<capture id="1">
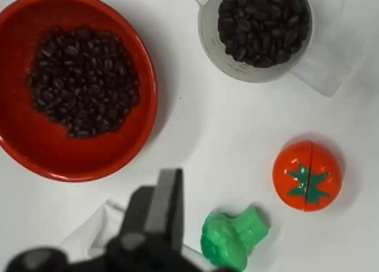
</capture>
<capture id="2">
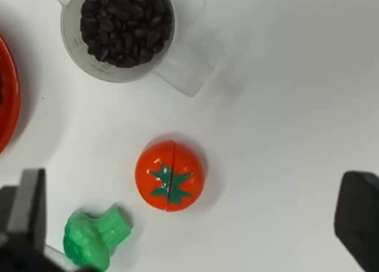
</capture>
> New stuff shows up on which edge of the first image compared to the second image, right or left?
left
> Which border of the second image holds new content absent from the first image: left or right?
right
